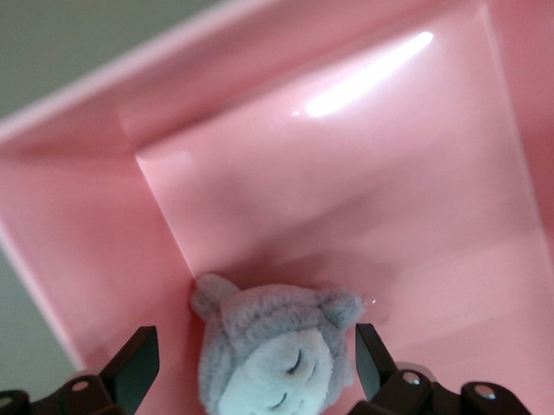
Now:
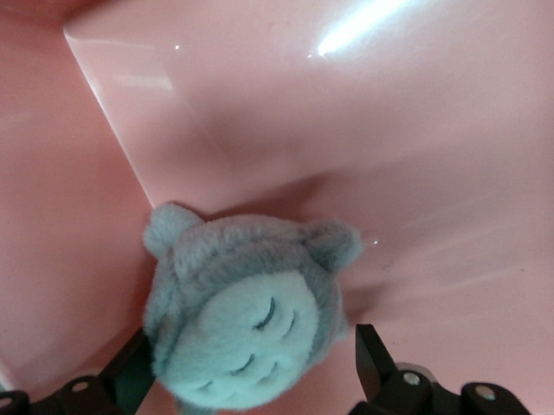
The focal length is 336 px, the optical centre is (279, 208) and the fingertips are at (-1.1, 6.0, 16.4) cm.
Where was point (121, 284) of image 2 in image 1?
[176, 339]
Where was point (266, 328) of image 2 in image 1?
[295, 373]
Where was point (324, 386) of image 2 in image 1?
out of view
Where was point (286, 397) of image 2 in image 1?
out of view
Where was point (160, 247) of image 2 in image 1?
[207, 310]
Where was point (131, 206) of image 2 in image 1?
[180, 276]
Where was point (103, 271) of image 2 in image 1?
[163, 328]
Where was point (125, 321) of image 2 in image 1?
[182, 368]
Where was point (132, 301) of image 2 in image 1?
[185, 353]
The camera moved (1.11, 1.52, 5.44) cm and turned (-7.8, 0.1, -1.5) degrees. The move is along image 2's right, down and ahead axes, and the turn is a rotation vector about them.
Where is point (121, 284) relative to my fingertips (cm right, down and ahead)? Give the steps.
Same point in image 1: (176, 339)
Lens distortion: small
Without the rotation = (176, 339) rotated by (7.8, -0.1, 1.5) degrees = (177, 286)
Disparity in x = 177 - 121 = 56 px
Pixels from centre = 177 - 279 = -102 px
Depth = (focal length * move right - pixels from centre * move ahead) / disparity = (336 * 1.11 - (-102) * 5.44) / 56 = (372.96 - (-554.88)) / 56 = 927.84 / 56 = 16.6 cm
Right of the camera = (x - centre x) * depth / focal length = (121 - 279) * 16.6 / 336 = -7.8 cm
Down from the camera = (y - centre y) * depth / focal length = (284 - 208) * 16.6 / 336 = 3.8 cm
Offset = (right, down, depth) - fingertips = (-7.8, 3.8, 16.6) - (-1.1, 6.0, 16.4) = (-6.7, -2.2, 0.2) cm
Would closing now pinch that exact spot? no
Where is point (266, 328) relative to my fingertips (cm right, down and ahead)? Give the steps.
Same point in image 1: (295, 373)
Lens distortion: small
Without the rotation = (295, 373) rotated by (7.8, -0.1, 1.5) degrees = (290, 320)
Disparity in x = 290 - 266 = 24 px
Pixels from centre = 290 - 279 = 11 px
Depth = (focal length * move right - pixels from centre * move ahead) / disparity = (336 * 1.11 - 11 * 5.44) / 24 = (372.96 - 59.84) / 24 = 313.12 / 24 = 13.0 cm
Right of the camera = (x - centre x) * depth / focal length = (266 - 279) * 13.0 / 336 = -0.5 cm
Down from the camera = (y - centre y) * depth / focal length = (328 - 208) * 13.0 / 336 = 4.6 cm
Offset = (right, down, depth) - fingertips = (-0.5, 4.6, 13.0) - (-1.1, 6.0, 16.4) = (0.6, -1.4, -3.4) cm
Would closing now pinch that exact spot? maybe
